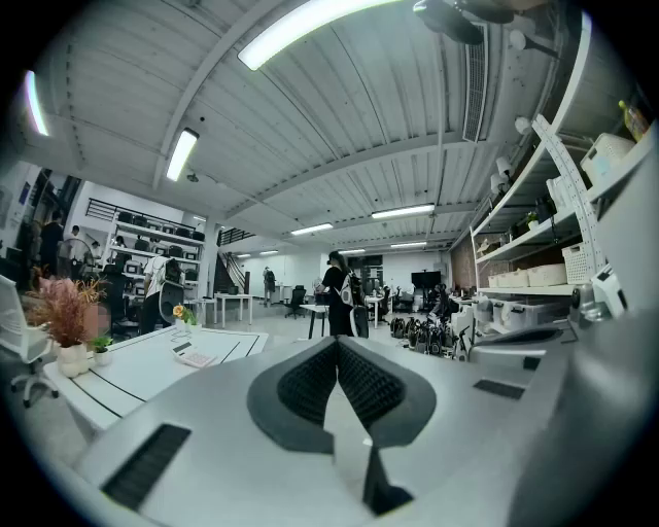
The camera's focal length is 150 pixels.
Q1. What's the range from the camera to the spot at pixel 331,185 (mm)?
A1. 2727 millimetres

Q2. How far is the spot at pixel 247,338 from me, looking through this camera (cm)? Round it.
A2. 73 centimetres

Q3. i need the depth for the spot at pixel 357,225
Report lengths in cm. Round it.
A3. 419 centimetres

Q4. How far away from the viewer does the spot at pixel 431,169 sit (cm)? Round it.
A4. 208 centimetres

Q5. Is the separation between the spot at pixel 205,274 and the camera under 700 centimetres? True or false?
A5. true

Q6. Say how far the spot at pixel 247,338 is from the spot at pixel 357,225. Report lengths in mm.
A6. 3915 millimetres

